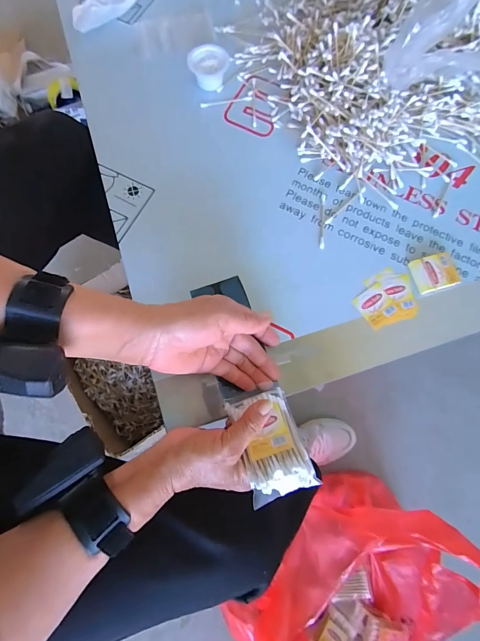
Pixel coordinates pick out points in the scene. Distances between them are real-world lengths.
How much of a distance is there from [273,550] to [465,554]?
350mm

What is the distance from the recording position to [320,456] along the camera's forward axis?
71.2cm

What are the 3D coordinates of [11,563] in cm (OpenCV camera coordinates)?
(-15.7, 16.7, 22.9)

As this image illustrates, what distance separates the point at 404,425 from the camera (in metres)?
0.82

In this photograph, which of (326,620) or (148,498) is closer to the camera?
(148,498)

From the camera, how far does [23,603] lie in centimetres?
22.0

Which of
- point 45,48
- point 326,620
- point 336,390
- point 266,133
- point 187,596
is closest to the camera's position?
point 187,596

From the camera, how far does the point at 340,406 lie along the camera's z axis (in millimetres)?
804

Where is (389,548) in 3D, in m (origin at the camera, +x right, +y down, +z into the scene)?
(0.272, 0.414, 0.606)

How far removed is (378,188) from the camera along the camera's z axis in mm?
425

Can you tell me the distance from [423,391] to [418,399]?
0.069 ft

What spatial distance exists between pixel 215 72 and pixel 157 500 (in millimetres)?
509

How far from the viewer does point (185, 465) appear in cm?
28.3

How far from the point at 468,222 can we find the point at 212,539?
45.9cm

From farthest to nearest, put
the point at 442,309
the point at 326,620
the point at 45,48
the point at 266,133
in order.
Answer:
1. the point at 45,48
2. the point at 326,620
3. the point at 266,133
4. the point at 442,309

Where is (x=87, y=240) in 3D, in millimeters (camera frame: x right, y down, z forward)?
(-284, -148, 620)

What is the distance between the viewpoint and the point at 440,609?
55.2cm

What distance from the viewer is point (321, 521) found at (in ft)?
1.90

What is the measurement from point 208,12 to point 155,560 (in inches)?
27.10

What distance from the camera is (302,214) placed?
1.357 ft

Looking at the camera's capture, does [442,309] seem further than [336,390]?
No

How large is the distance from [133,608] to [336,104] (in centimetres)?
57.0
